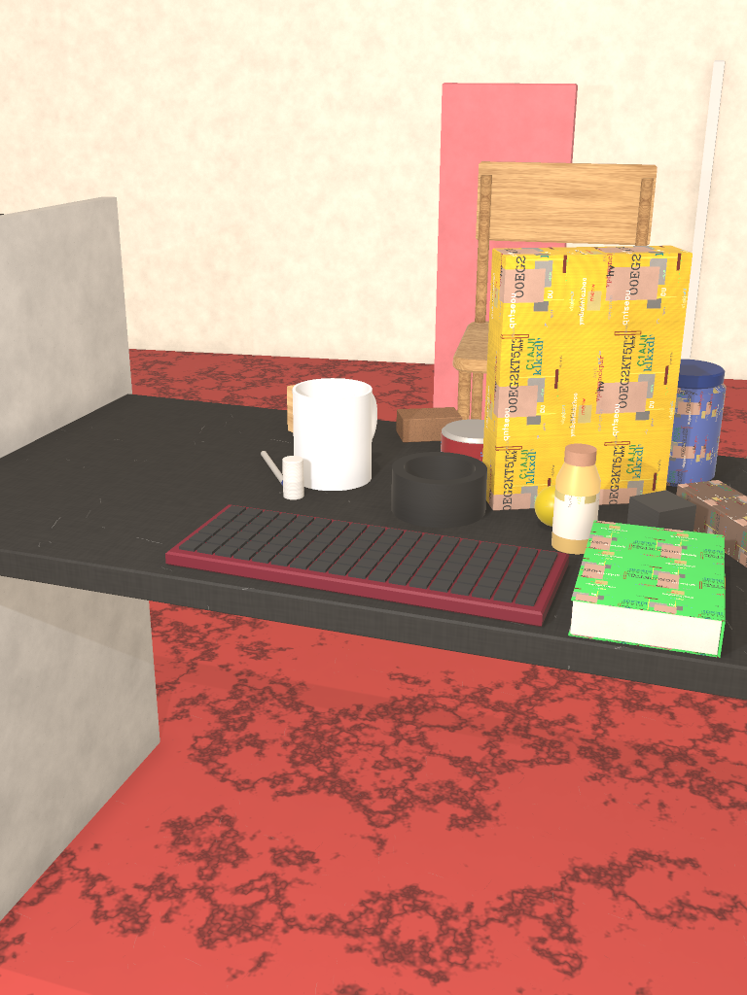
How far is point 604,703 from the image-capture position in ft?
6.247

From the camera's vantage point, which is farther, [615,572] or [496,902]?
[496,902]

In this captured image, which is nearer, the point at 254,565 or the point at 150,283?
the point at 254,565

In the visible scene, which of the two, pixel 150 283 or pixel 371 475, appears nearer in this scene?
pixel 371 475

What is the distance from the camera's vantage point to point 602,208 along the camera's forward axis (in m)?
2.562

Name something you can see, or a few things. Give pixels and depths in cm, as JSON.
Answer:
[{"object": "box", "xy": [424, 423], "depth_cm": 134.4}]

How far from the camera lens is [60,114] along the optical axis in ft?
13.315

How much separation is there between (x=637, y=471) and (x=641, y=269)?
217mm

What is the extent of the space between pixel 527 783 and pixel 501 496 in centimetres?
72.3

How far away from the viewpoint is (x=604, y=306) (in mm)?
1074

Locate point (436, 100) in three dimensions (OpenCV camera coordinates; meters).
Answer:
(0.224, -1.417, 3.802)

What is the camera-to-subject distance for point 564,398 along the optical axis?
3.622 feet

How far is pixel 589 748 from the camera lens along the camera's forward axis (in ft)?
5.820

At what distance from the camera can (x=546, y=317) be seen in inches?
42.07

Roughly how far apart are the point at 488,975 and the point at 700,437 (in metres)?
0.711

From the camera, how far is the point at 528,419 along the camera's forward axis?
1.106 m

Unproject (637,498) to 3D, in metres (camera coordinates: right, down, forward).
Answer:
(0.260, 0.001, 1.050)

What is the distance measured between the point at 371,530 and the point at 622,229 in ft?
5.825
